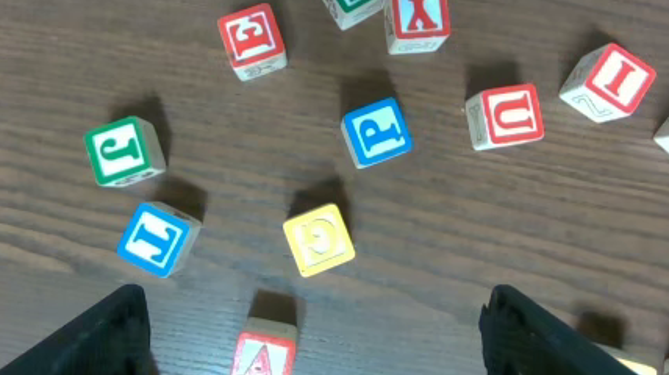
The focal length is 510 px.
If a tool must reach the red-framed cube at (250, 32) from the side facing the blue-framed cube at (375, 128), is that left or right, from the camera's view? right
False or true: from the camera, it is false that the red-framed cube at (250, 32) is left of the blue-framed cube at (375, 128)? false
